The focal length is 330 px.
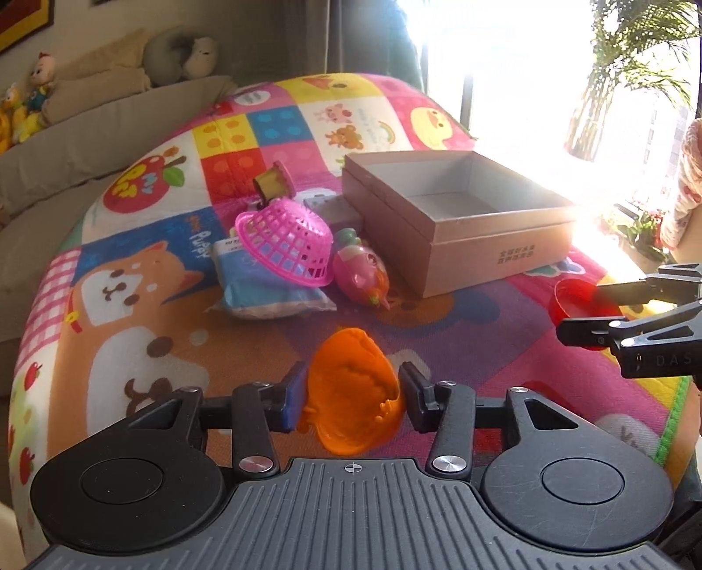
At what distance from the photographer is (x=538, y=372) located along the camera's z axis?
200 mm

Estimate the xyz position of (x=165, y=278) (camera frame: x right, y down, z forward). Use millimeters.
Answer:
(-183, -11, 286)

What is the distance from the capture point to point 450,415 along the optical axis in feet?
0.267

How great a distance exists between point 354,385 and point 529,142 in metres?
2.576

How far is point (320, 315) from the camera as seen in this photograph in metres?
0.247

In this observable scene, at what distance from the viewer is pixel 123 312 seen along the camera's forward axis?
0.243 metres

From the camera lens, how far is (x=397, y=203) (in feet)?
0.876

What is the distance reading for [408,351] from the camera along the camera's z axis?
0.219m

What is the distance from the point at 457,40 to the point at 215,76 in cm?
242.4

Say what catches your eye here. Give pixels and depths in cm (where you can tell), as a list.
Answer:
- overturned pink basket (285, 241): 20.3 cm
- red dish (571, 301)
- small yellow-pink cup (274, 184): 39.4 cm
- blue-white packet (263, 294): 20.8 cm
- orange plastic mould toy (351, 390): 12.8 cm
- pink fish toy (362, 274): 22.8 cm

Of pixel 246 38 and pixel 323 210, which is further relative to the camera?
pixel 246 38

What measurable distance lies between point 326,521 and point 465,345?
19.7 cm

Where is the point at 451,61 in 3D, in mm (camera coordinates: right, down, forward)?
(934, -2139, 2424)

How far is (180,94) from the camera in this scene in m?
0.912

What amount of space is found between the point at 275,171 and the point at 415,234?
233 millimetres

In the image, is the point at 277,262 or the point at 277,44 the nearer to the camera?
the point at 277,262

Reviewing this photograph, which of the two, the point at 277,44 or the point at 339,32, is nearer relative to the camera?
the point at 339,32

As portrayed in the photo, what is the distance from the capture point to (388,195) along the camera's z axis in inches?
11.11
